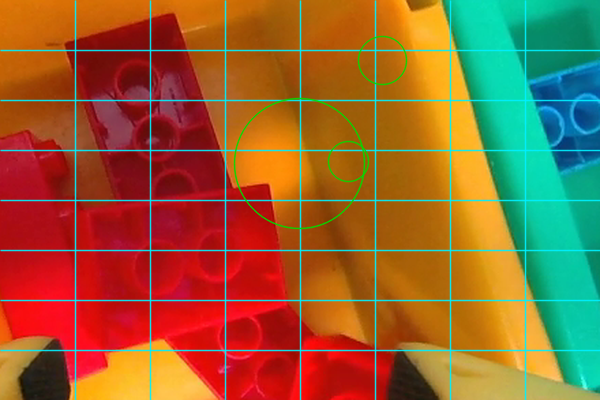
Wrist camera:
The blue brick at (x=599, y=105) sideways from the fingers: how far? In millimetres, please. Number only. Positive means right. 121
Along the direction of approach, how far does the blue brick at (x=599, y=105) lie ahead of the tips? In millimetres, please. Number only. 95
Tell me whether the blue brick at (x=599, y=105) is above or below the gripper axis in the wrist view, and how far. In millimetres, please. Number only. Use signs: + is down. -16
